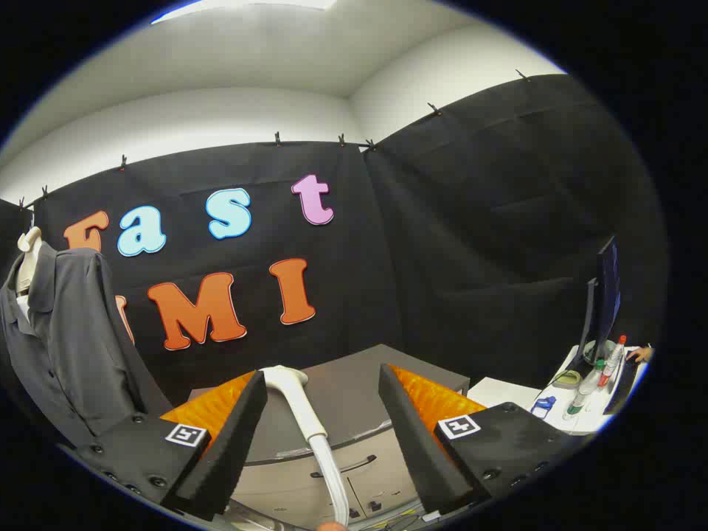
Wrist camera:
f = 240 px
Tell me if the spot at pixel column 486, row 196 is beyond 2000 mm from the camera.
no
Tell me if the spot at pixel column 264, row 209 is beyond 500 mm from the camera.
yes
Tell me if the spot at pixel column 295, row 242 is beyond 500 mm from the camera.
yes
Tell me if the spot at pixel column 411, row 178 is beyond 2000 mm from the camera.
no
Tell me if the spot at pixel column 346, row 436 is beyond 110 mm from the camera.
yes
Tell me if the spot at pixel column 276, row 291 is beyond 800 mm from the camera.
yes
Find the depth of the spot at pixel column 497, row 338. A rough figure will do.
Close to 1027 mm.
